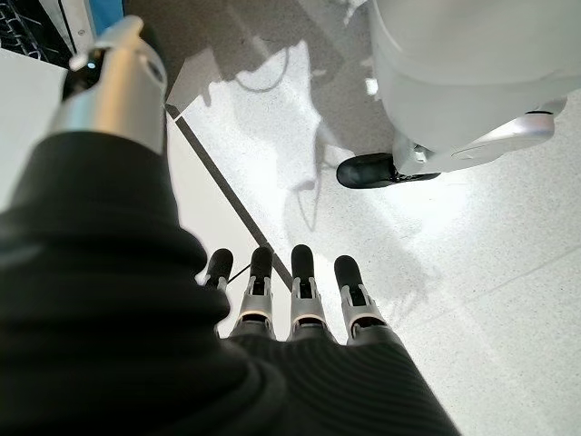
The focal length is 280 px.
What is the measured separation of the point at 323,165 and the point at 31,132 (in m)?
0.467

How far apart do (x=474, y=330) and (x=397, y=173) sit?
32.2 centimetres

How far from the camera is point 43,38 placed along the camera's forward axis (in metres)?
0.498

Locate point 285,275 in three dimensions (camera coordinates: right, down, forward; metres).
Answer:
(0.031, 0.161, 0.627)

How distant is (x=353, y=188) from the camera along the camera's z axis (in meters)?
0.584

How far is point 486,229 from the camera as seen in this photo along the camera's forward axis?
52.9cm

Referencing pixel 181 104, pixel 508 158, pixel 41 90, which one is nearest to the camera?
pixel 41 90

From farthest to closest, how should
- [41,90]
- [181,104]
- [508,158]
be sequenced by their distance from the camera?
[181,104] → [508,158] → [41,90]

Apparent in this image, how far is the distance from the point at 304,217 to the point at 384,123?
0.803 ft

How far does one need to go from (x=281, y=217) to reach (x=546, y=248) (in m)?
0.468

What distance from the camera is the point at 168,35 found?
0.686 m

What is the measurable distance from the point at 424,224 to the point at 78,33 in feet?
2.174

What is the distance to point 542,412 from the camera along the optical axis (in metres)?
0.519

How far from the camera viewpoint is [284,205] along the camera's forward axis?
632mm

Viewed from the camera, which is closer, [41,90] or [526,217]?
[41,90]

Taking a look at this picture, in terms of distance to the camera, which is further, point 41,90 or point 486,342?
point 486,342

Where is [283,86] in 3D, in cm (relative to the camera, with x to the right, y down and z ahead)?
(2.6, -24.7, 61.6)

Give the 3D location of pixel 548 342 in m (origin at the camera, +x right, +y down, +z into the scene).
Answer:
(0.482, 0.245, 0.512)

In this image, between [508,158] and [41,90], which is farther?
[508,158]

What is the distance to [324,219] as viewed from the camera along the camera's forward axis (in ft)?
2.003

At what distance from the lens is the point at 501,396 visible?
537 millimetres

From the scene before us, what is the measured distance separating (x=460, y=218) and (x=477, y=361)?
10.53 inches

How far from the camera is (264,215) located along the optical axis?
64.5 centimetres
